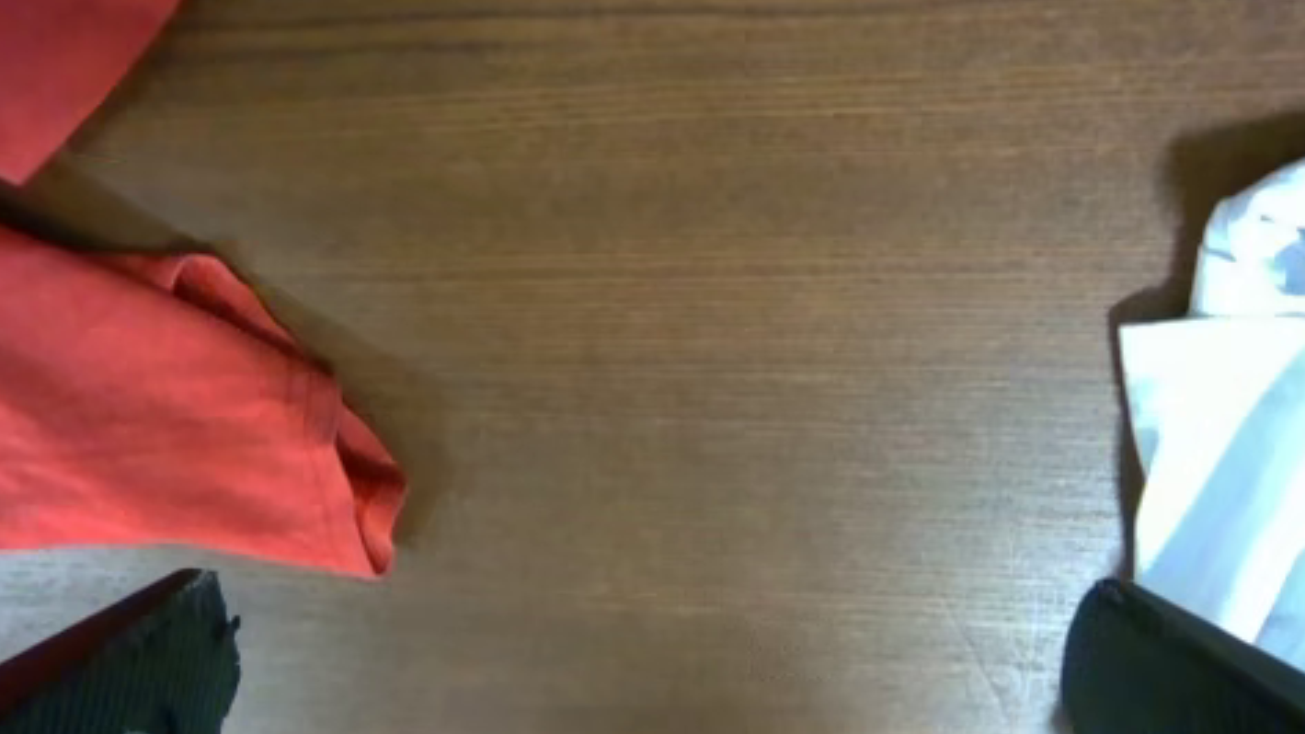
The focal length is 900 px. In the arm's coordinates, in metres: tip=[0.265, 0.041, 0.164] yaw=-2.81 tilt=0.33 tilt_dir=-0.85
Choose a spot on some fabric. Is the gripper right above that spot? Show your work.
Fabric: at (40, 395)
Where the gripper would land: (730, 337)
Gap right in the picture ≈ -0.222 m
Gap up in the picture ≈ -0.023 m
Picture right, in the arm's axes = (cos(yaw), sin(yaw)) = (cos(-2.81), sin(-2.81)) = (-0.946, -0.326)
Picture up, in the arm's axes = (-sin(yaw), cos(yaw)) = (0.326, -0.946)
Move = gap right * picture right + gap up * picture up = -0.222 * (-0.946, -0.326) + (-0.023) * (0.326, -0.946) = (0.203, 0.094) m
Goal = tip + move = (0.265, 0.041) + (0.203, 0.094) = (0.468, 0.135) m
Distance to move = sqrt(0.203^2 + 0.094^2) = 0.224 m
Lined up (within 0.02 m)? 0.224 >= 0.02, so no
